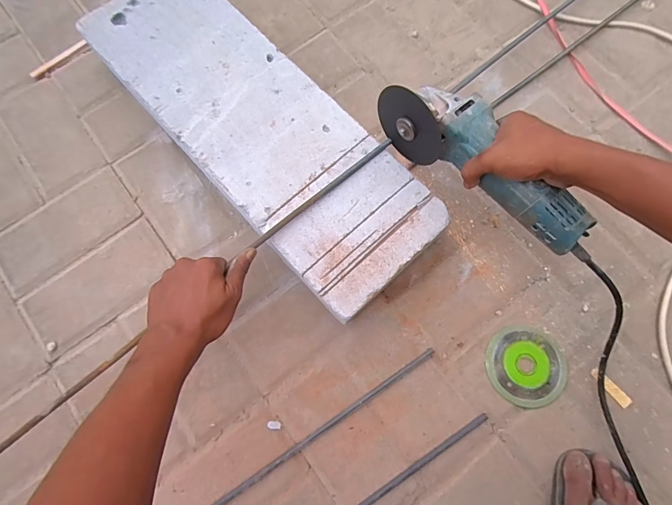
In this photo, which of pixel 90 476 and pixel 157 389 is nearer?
pixel 90 476

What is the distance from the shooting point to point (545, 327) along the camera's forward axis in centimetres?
50.5

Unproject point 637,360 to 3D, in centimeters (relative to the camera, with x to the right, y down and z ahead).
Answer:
(40.6, 14.6, 50.1)

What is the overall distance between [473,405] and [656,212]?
0.306 m

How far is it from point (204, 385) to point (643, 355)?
23.29 inches

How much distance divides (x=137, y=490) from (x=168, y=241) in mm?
365

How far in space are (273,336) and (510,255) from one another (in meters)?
0.355

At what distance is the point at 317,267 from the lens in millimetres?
454

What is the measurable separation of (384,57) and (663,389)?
2.070ft

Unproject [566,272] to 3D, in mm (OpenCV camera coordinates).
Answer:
(329, 28, 531)

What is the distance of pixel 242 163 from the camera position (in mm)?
489

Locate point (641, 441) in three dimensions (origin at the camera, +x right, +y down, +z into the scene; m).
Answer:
(0.388, 0.240, 0.472)

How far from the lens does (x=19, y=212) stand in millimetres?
550

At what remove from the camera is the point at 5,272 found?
527 millimetres

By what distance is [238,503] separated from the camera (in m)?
0.460

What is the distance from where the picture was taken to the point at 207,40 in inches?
21.29

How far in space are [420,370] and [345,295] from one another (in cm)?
15.6

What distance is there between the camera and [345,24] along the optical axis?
2.118 ft

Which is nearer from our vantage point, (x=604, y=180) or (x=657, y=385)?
(x=604, y=180)

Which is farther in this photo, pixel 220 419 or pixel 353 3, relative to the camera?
pixel 353 3

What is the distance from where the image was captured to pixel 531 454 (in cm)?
47.7

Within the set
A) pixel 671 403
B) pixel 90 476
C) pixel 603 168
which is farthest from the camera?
pixel 671 403

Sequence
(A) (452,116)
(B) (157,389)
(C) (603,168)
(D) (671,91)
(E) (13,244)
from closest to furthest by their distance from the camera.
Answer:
(B) (157,389), (C) (603,168), (A) (452,116), (E) (13,244), (D) (671,91)
